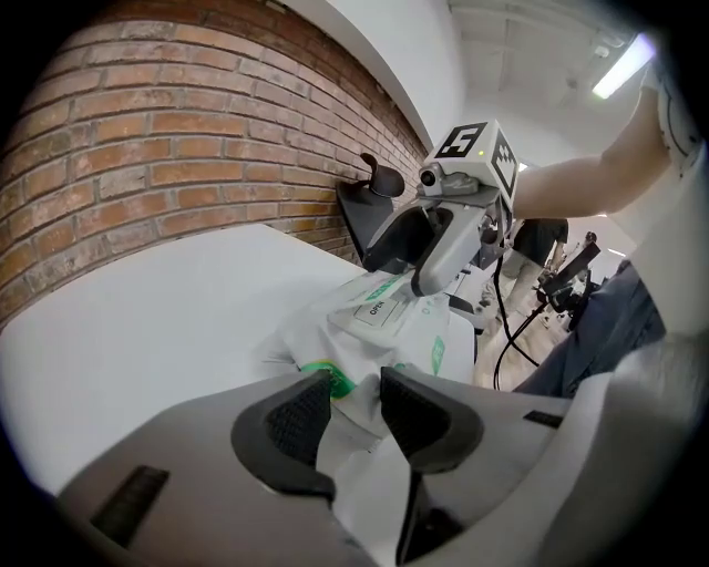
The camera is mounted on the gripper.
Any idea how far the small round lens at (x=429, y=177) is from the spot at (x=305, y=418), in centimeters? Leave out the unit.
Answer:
23.0
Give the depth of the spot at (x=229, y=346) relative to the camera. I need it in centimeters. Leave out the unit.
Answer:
13.7
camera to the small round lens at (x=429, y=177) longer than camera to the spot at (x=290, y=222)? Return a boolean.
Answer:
false
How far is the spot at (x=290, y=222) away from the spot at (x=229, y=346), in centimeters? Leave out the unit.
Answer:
53.8
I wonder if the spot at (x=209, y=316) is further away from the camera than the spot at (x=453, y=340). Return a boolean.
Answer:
false
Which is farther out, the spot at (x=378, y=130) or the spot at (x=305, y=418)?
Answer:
spot at (x=378, y=130)
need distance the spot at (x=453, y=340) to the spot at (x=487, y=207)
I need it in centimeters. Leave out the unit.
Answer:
16.6
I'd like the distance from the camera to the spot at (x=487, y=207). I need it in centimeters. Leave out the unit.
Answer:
11.1
